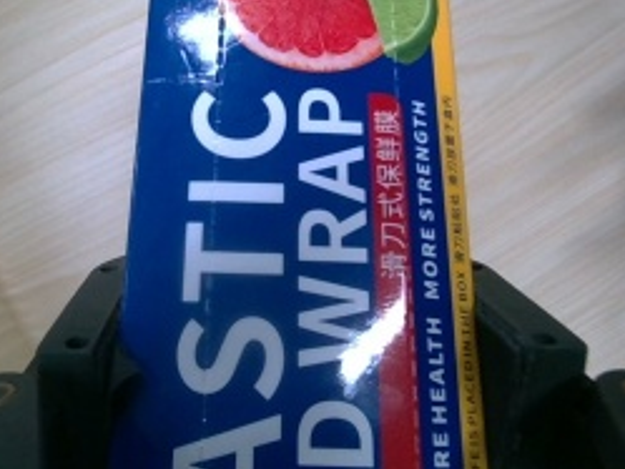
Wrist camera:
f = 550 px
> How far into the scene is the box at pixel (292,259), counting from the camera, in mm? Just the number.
85
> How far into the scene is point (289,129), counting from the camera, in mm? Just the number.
92
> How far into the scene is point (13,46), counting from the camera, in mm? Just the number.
285
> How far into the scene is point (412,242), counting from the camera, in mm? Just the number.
89
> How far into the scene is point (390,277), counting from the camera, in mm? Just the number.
87
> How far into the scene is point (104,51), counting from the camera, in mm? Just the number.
301
